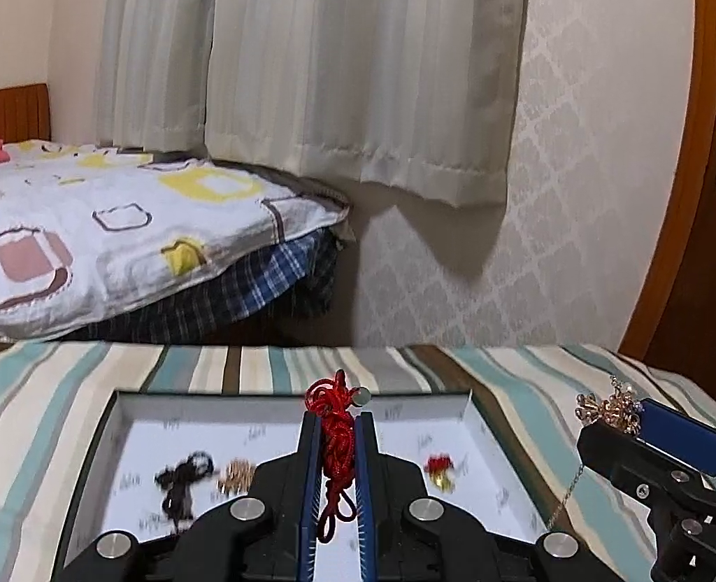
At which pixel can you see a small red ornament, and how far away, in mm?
(438, 467), 333 mm

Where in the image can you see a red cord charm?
[335,439]

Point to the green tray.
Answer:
[87, 485]

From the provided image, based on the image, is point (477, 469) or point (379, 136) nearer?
point (477, 469)

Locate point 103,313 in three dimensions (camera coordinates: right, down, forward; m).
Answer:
(-0.392, 0.029, 0.582)

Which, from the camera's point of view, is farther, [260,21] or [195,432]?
[260,21]

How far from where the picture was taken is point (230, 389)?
1.268 ft

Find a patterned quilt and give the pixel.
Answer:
(10, 247)

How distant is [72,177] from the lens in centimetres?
101.2

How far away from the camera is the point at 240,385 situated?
1.308ft

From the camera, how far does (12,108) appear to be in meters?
1.69

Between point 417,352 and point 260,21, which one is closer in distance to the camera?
point 417,352

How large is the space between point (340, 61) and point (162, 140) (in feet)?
2.12

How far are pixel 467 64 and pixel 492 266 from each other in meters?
0.43

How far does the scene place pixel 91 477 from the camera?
244mm

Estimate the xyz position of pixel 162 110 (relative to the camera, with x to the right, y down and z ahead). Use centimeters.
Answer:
(-58.3, -55.7, 113.1)

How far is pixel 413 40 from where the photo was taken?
778 mm

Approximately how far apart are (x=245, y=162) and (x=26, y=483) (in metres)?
0.98

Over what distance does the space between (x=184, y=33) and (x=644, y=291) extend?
1.37m

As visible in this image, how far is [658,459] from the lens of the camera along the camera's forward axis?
110mm

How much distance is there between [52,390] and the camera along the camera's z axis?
340mm
